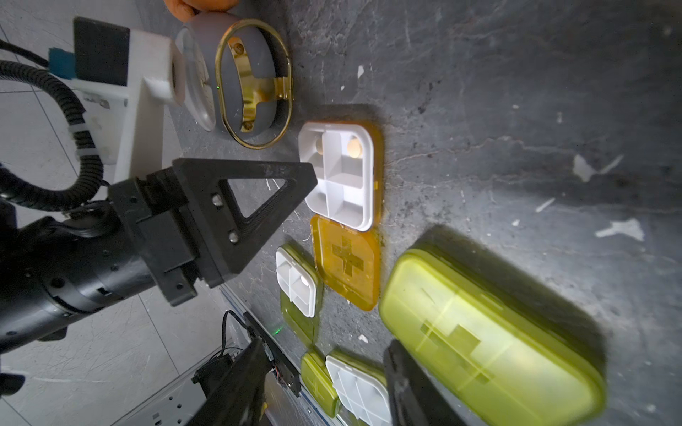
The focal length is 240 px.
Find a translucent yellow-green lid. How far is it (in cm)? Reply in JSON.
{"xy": [316, 377], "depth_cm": 31.3}
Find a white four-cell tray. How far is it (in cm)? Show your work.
Pixel: (335, 145)
Edge pixels: (335, 221), (336, 123)
Size in the image = √((336 - 335)² + (221 - 123)²) = 98 px
Physical size ≈ 6.4 cm
Depth = focal length × physical size / size in the image = 240 × 6.4 / 98 = 15.7 cm
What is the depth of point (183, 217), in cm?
12.4
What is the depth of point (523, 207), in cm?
11.0
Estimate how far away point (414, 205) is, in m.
0.15
